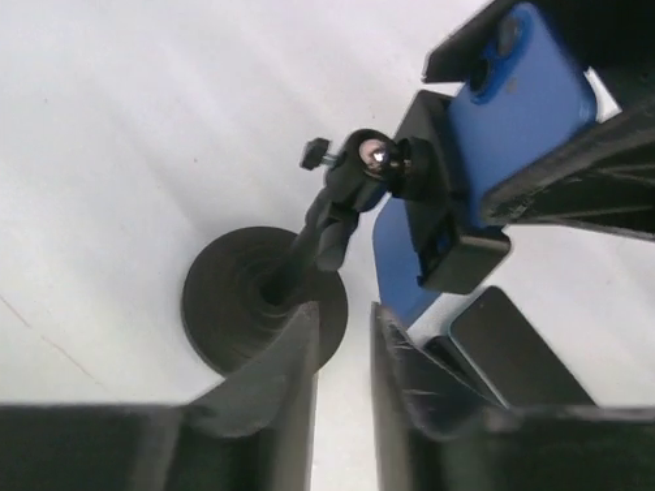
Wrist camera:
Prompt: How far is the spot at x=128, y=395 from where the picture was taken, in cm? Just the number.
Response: 30.0

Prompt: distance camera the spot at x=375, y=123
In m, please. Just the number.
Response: 0.459

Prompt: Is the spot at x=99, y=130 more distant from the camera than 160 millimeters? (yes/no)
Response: Yes.

